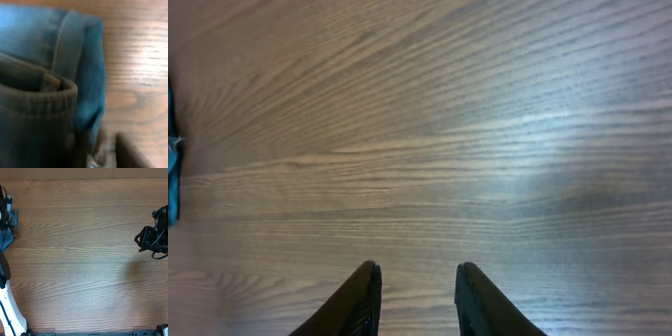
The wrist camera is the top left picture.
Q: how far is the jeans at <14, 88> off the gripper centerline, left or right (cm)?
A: 7.9cm left
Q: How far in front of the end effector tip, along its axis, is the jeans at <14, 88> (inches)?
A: 2.0in
